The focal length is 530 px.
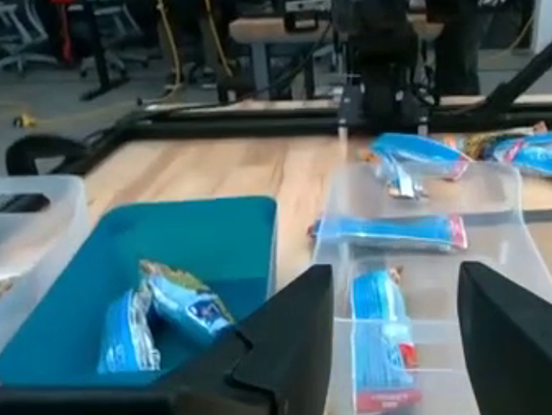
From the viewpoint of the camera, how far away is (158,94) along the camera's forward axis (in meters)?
3.87

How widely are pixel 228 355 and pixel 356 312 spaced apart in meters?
0.28

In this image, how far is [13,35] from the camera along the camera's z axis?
178.22 inches

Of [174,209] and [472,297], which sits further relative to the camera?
[174,209]

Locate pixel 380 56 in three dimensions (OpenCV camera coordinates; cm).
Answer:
(13.8, -19.8, 67.9)

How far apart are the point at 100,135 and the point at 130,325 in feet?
1.57

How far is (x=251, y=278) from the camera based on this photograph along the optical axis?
0.43m

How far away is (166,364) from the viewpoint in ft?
1.11

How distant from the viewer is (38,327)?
29.8 centimetres

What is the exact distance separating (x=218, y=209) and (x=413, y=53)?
1.283 feet

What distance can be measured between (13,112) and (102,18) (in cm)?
97.7

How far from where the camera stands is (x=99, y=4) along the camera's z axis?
12.594 ft

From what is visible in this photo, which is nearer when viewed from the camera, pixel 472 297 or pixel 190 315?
pixel 472 297

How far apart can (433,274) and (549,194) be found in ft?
0.66

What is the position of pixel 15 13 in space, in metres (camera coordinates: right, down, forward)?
(-2.020, -1.522, 4.433)

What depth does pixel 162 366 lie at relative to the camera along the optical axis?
33.7 centimetres

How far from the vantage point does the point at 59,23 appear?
434.3 cm

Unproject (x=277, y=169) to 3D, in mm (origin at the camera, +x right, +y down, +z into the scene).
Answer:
(4, -45, 644)

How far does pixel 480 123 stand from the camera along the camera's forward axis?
706mm

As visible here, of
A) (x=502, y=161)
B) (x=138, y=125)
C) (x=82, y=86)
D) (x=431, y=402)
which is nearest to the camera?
(x=431, y=402)

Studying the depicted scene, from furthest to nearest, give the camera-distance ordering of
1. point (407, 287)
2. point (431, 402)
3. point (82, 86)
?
point (82, 86), point (407, 287), point (431, 402)

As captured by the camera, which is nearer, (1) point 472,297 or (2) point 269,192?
(1) point 472,297

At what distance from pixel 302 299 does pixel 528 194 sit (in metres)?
0.50
